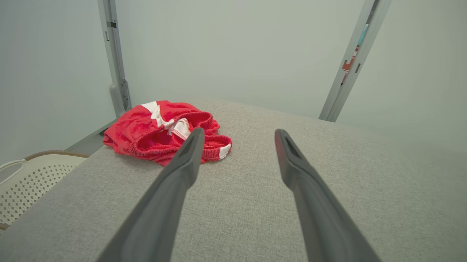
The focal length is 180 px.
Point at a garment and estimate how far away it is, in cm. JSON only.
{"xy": [164, 133], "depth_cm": 29.8}
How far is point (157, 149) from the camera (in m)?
0.263
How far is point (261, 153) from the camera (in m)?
0.309
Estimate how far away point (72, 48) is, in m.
0.573
